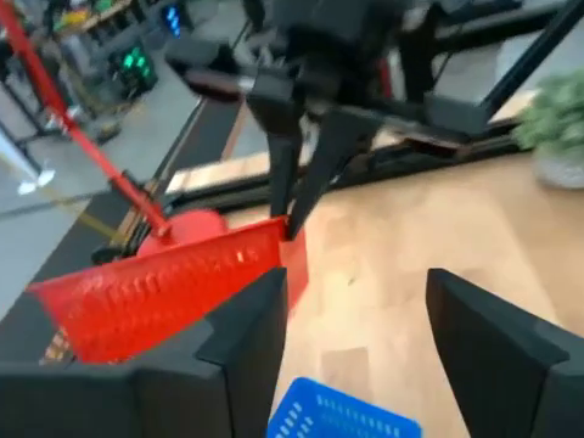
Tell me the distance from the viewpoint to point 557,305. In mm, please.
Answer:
364 millimetres.
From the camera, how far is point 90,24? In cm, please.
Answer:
414.8 centimetres.
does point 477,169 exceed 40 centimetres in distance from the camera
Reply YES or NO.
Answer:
YES.
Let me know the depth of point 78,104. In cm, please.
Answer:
401.5 centimetres.
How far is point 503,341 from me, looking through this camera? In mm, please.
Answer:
66 millimetres.
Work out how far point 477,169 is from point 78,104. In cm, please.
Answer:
432.0 centimetres.
